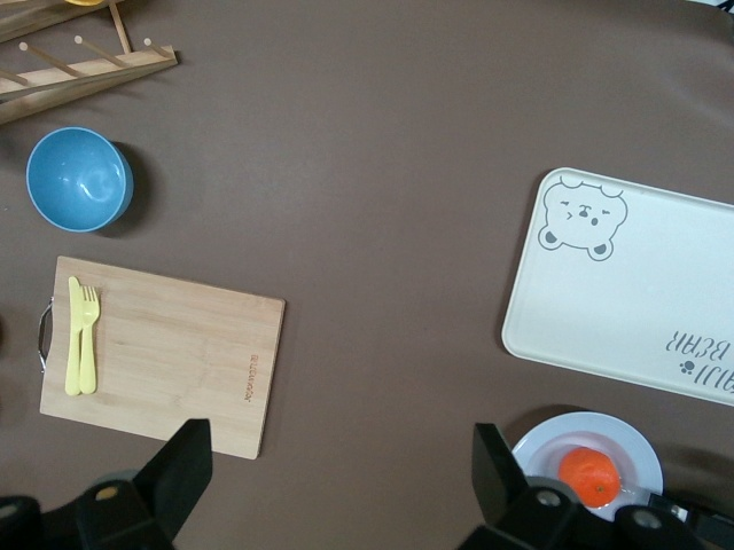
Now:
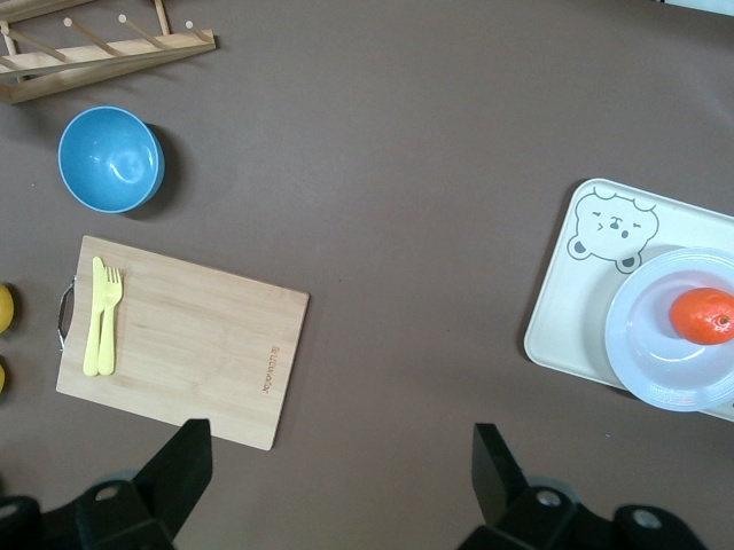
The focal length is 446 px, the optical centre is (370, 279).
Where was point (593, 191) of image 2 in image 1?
[560, 181]
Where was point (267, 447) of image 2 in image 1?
[253, 456]
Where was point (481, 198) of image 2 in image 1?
[449, 195]
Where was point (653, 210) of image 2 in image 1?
[620, 196]
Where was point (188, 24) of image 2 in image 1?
[146, 41]
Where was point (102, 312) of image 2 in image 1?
[81, 331]
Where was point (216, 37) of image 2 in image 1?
[177, 52]
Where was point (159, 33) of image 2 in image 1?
[121, 52]
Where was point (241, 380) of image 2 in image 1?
[223, 391]
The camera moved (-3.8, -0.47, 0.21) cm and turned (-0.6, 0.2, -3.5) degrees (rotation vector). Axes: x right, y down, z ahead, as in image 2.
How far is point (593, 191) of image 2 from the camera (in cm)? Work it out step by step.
In image 1: (560, 181)
Lens distortion: small
Without the rotation = (560, 181) rotated by (0.6, -0.2, 3.5) degrees = (564, 188)
Parallax in x = 564 - 593 = -29 px
Pixels from centre = 564 - 370 = 194 px
Depth = (focal length * move right - pixels from centre * move ahead) / parallax = (446 * (-3.8) - 194 * 0.21) / (-29) = (-1694.8 - 40.74) / (-29) = -1735.54 / (-29) = 59.8 cm
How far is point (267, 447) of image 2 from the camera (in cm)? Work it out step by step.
In image 1: (253, 456)
Lens distortion: small
Without the rotation = (253, 456) rotated by (0.6, -0.2, 3.5) degrees = (241, 443)
Parallax in x = 241 - 267 = -26 px
Pixels from centre = 241 - 370 = -129 px
Depth = (focal length * move right - pixels from centre * move ahead) / parallax = (446 * (-3.8) - (-129) * 0.21) / (-26) = (-1694.8 - (-27.09)) / (-26) = -1667.71 / (-26) = 64.1 cm
